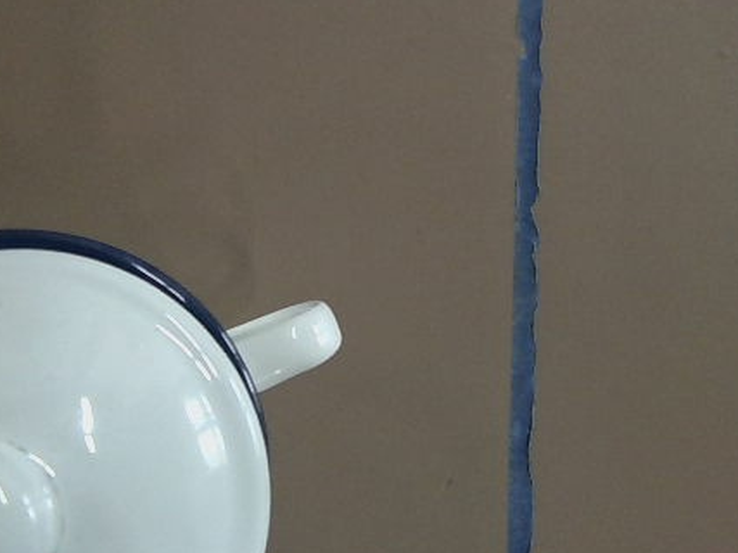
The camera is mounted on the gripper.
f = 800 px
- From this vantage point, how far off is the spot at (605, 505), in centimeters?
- approximately 31.4 cm
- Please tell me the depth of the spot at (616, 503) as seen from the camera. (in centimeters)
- approximately 31.5 cm
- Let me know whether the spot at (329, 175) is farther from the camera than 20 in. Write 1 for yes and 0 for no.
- 0
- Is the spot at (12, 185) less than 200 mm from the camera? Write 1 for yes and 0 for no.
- 0
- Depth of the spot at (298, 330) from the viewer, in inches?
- approximately 8.7 in
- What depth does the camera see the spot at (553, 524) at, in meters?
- approximately 0.310 m
